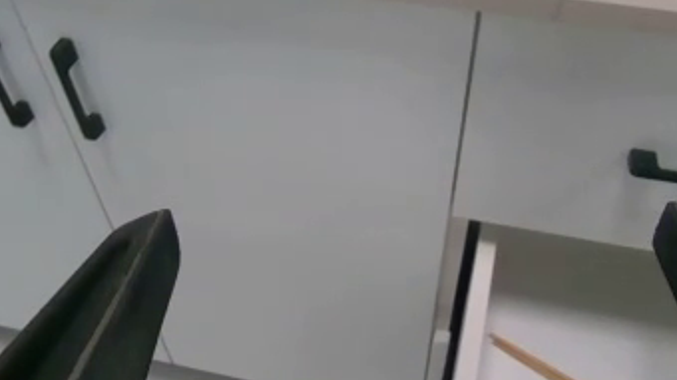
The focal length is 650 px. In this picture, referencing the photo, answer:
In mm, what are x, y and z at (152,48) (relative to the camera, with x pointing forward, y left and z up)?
(563, 154, 116)

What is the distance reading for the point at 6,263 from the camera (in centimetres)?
88.4

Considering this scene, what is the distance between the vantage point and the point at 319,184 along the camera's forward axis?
62.7 centimetres

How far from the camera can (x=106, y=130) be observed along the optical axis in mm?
649

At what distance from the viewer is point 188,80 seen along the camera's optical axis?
22.77 inches

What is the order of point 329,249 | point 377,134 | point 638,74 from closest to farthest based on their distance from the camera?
point 638,74 < point 377,134 < point 329,249

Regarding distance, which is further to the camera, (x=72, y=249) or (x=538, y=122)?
(x=72, y=249)

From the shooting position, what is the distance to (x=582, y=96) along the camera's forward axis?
1.598 ft

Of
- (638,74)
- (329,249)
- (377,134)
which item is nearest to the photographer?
(638,74)

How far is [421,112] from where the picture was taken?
539 mm

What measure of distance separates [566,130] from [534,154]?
0.035 m

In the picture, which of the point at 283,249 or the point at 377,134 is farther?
the point at 283,249

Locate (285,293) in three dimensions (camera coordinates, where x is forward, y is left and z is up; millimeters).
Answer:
(772, 63, -122)

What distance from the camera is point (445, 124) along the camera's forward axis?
54.3 centimetres

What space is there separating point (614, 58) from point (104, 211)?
0.550m

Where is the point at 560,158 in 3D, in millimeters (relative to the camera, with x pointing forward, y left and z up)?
(533, -182, 26)

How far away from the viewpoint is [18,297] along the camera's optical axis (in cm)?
94.5

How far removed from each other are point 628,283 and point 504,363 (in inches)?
7.75

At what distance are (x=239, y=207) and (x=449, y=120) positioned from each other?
0.252 meters

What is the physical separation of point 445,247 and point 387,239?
0.059m

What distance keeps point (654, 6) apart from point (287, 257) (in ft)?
1.446

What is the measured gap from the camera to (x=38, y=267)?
0.872 m

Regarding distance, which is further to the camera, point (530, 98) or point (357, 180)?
point (357, 180)
